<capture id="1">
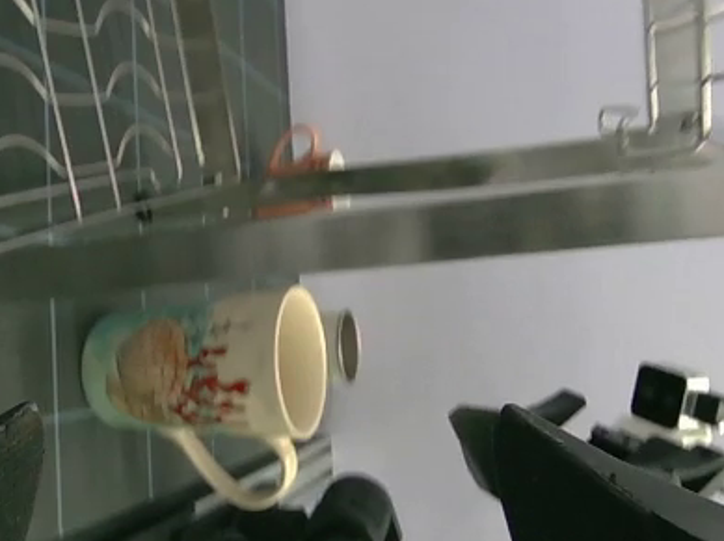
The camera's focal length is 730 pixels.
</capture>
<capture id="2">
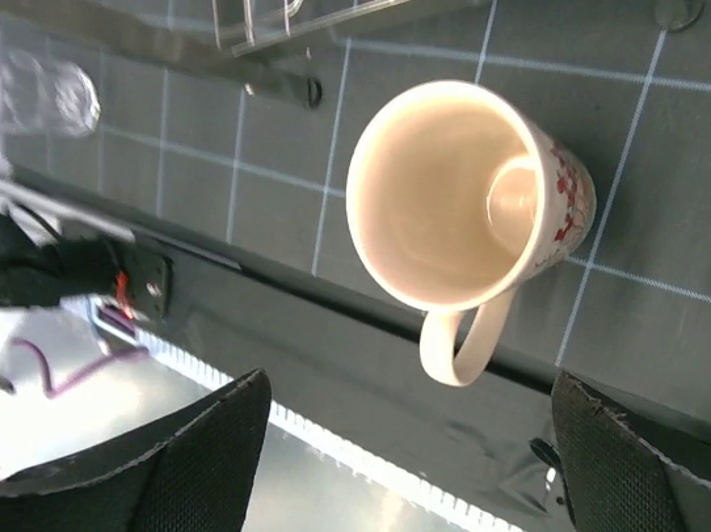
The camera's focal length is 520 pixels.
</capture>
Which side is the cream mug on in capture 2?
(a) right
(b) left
a
